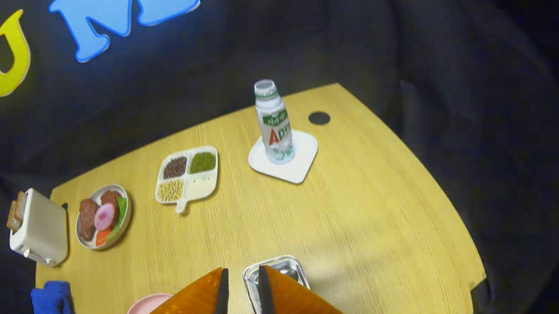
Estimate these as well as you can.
Estimate the camera's range to the bottle at (274, 122). Reply in plain English. The bottle at (274, 122) appears at a camera distance of 39.0 cm.
Estimate the camera's range to the white coaster at (299, 167). Reply in plain English. The white coaster at (299, 167) appears at a camera distance of 47.1 cm.
Estimate the camera's range to point (304, 180). Reply in plain English. Point (304, 180) appears at a camera distance of 45.6 cm.
Estimate the camera's range to point (113, 273). Reply in plain English. Point (113, 273) appears at a camera distance of 31.8 cm.
Estimate the camera's range to the pink plate at (146, 305). Reply in plain English. The pink plate at (146, 305) appears at a camera distance of 25.4 cm.
